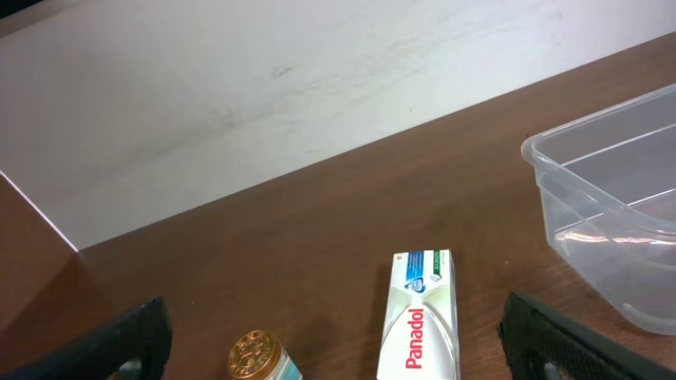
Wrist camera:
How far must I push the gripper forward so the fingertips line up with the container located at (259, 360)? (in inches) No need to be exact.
Looks like 3 in.
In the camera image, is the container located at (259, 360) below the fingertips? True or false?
True.
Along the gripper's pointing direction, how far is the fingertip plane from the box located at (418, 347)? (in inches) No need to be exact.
Around 4 in forward.
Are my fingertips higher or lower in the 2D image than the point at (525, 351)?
In the 2D image, the fingertips appear higher than the point at (525, 351).
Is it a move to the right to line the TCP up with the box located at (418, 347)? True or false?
true
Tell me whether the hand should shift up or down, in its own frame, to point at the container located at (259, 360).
It's down in the gripper's frame.
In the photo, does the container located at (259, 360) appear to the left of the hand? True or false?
true
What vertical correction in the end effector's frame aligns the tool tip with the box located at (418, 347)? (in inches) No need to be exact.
You'd move 5 in down.
